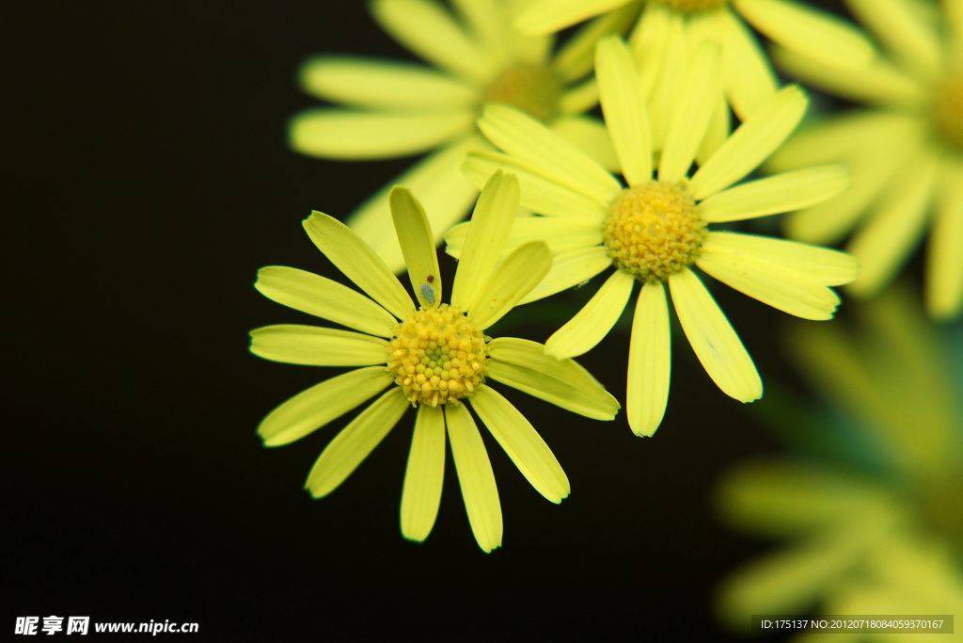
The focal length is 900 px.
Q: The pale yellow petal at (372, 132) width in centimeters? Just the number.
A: 0.3
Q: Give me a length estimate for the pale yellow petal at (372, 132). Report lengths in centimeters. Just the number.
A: 1.3
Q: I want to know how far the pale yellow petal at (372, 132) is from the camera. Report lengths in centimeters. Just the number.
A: 6.2
